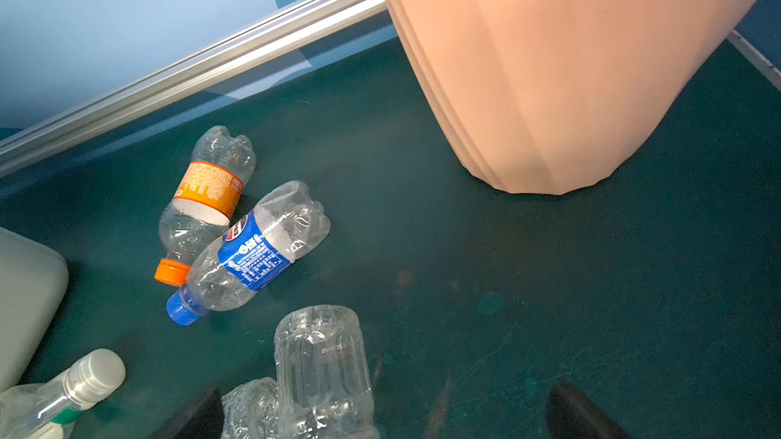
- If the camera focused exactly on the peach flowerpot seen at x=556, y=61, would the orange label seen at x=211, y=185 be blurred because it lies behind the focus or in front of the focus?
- Behind the focus
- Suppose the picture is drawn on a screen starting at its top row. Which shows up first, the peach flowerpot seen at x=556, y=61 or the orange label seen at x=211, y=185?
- The peach flowerpot
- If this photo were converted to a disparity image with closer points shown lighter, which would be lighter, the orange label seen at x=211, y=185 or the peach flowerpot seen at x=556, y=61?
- The peach flowerpot
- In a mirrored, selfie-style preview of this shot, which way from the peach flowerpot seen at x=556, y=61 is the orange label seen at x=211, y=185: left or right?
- Right
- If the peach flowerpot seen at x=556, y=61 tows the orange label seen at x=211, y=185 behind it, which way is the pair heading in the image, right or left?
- Right
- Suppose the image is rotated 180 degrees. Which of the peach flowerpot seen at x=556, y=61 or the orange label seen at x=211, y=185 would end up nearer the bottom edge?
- The peach flowerpot
